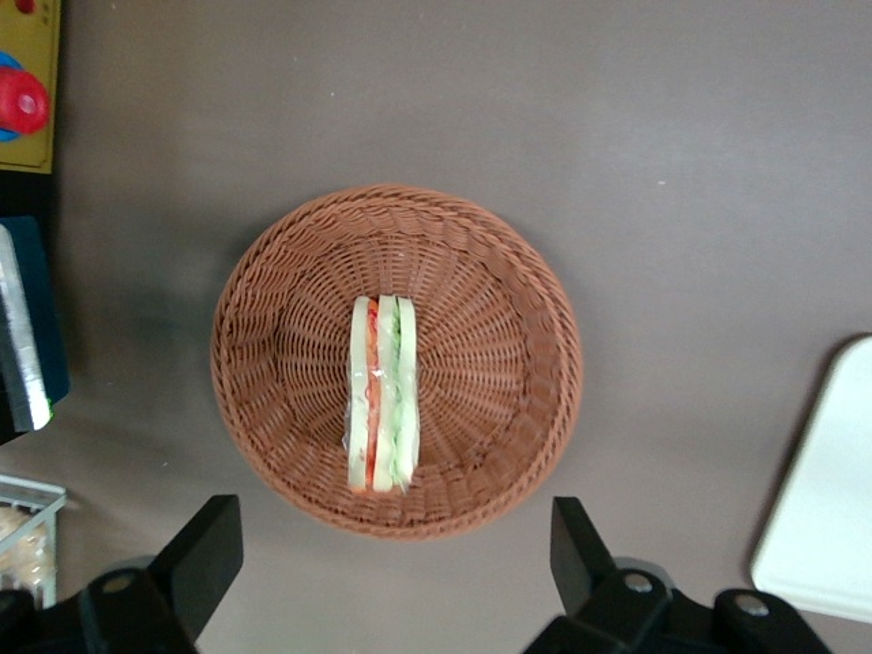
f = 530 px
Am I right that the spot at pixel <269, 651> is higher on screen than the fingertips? Nope.
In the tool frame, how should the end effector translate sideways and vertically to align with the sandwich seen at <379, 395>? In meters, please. 0.031 meters left / 0.030 meters down.
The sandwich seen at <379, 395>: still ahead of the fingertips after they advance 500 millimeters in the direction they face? Nope.
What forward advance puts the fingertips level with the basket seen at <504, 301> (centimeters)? 28.4 centimeters.
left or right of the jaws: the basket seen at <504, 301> Right.
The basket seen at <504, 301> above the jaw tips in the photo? Yep.
